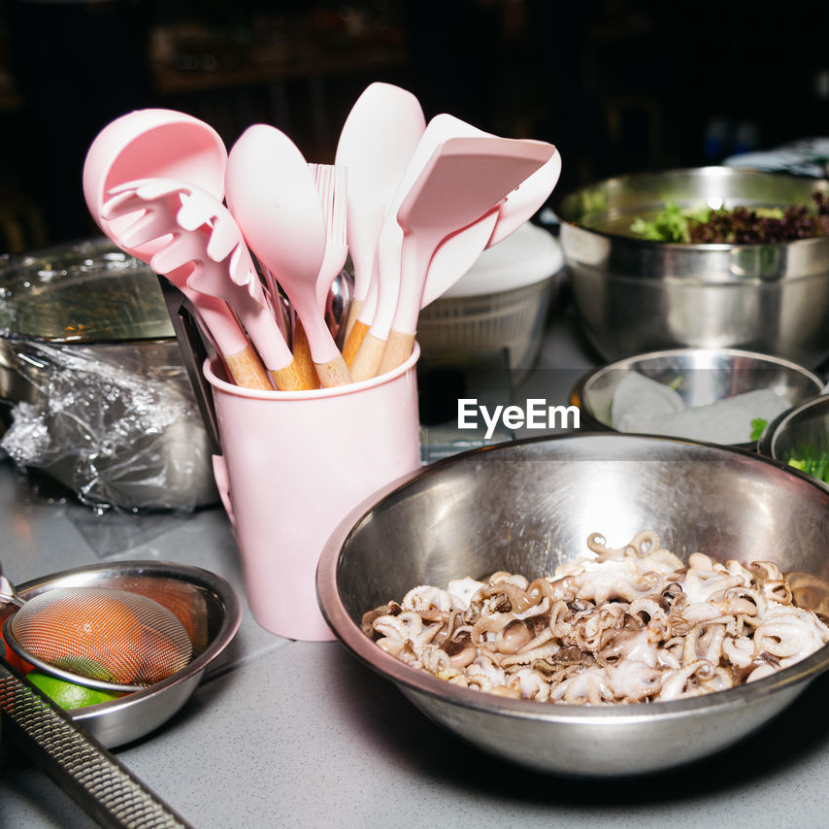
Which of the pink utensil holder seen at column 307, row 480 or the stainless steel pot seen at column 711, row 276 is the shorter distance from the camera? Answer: The pink utensil holder
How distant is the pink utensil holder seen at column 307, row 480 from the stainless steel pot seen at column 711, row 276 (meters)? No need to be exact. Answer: 0.39 m
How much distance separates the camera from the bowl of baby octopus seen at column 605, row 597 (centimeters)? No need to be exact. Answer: 84 cm
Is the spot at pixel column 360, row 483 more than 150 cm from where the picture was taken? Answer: No
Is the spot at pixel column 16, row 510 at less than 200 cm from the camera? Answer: Yes
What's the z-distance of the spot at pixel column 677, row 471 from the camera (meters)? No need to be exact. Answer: 0.89 m
